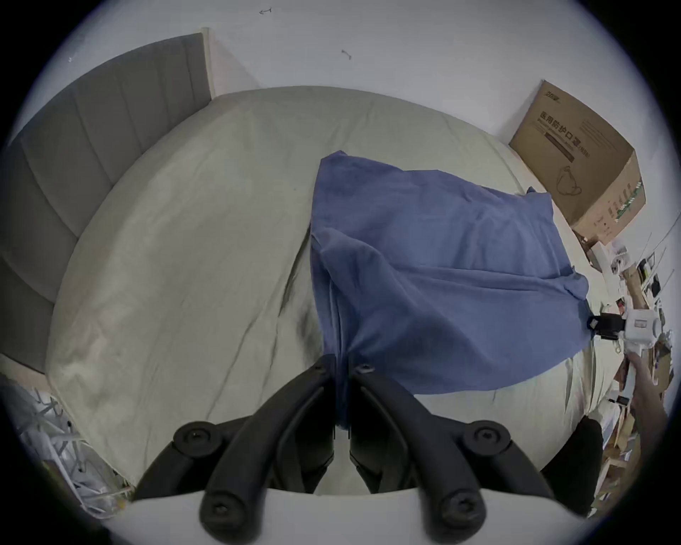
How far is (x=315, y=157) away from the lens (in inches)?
11.78

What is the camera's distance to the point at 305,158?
29.5 cm

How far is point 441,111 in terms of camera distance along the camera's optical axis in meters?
0.657

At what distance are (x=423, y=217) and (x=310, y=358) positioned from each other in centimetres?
22.0

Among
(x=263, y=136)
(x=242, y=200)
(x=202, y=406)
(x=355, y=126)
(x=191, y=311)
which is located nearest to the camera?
(x=202, y=406)

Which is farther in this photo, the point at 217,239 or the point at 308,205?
the point at 308,205

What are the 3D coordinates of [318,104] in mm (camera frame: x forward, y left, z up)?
(459, 66, 503)

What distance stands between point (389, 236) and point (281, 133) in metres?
0.323

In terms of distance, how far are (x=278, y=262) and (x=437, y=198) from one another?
0.249m

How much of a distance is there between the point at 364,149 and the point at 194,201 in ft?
0.993

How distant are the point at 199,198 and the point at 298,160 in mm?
167

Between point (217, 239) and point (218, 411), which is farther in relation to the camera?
point (217, 239)

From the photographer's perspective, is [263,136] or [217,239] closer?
[217,239]

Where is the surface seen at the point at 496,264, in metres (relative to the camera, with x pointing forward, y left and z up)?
(0.232, -0.221, 0.013)

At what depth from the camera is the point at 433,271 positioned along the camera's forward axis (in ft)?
0.695

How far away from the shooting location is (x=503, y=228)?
0.269m

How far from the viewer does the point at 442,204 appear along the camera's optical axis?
27.1 cm

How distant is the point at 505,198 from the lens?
315 mm

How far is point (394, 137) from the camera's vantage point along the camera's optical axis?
379 mm

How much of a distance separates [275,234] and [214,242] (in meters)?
0.076

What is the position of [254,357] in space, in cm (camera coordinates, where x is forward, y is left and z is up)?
(15.6, 7.6, -7.3)

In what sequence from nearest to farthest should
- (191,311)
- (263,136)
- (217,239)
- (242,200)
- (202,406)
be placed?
(202,406) < (191,311) < (217,239) < (242,200) < (263,136)

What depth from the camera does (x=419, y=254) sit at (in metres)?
0.220
